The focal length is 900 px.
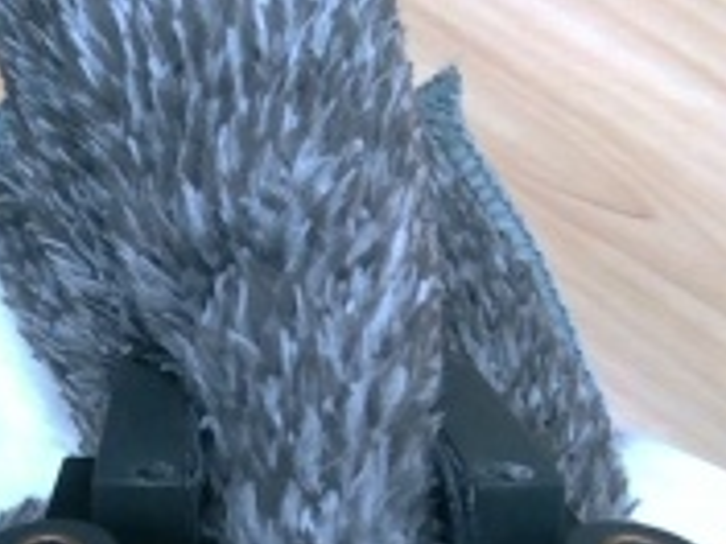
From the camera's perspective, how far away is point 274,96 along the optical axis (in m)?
0.085

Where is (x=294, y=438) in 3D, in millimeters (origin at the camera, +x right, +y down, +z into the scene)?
(-6, 14, 76)

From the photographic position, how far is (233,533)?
0.241 feet

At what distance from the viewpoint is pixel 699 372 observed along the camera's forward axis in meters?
0.246

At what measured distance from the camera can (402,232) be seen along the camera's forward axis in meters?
0.086

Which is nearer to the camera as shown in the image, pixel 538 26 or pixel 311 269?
pixel 311 269

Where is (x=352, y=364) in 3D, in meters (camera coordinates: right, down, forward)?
(-0.001, 0.008, 0.079)

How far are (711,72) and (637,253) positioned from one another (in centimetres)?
6.7

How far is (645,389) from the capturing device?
9.57 inches

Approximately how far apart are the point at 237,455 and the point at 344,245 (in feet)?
0.070

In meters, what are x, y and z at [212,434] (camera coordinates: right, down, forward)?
(-0.014, 0.015, 0.079)

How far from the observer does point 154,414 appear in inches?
3.24

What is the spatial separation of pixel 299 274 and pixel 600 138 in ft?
0.708

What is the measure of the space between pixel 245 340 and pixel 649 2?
10.29 inches

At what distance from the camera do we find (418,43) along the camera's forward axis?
0.983 feet

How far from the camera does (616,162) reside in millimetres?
277

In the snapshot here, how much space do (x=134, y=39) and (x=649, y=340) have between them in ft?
0.637

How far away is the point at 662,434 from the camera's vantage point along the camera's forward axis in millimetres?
238
